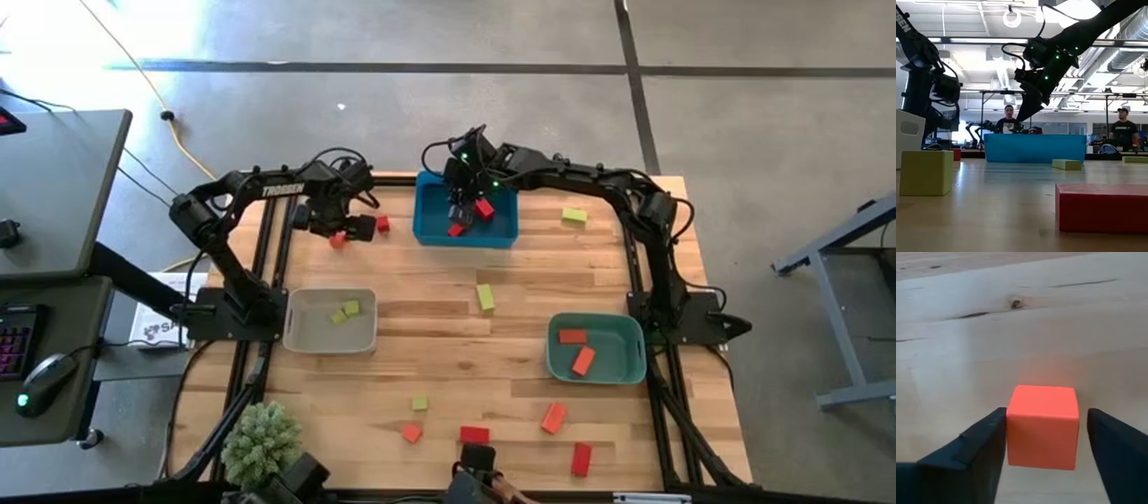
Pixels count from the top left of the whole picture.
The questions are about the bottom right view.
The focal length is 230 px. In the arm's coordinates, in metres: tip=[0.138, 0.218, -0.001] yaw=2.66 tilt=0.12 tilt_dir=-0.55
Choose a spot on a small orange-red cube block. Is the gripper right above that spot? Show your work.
Small orange-red cube block: pixel (1043, 427)
Spot straight below the gripper: (1051, 419)
Offset right in the picture ≈ -0.004 m
Offset up in the picture ≈ 0.005 m (as if seen from straight overhead; perspective puts the point's pixel below the landing spot)
Picture right, in the arm's axes = (cos(yaw), sin(yaw)) = (cos(2.66), sin(2.66)) = (-0.886, 0.463)
Picture up, in the arm's axes = (-sin(yaw), cos(yaw)) = (-0.463, -0.886)
Move = offset right × picture right + offset up × picture up = -0.004 × (-0.886, 0.463) + 0.005 × (-0.463, -0.886) = (0.001, -0.006) m
Target = tip + move = (0.138, 0.218) + (0.001, -0.006) = (0.139, 0.212) m
Distance to move = √(0.001² + (-0.006)²) = 0.006 m
Lined up (within 0.02 m)? 0.006 < 0.02, so yes
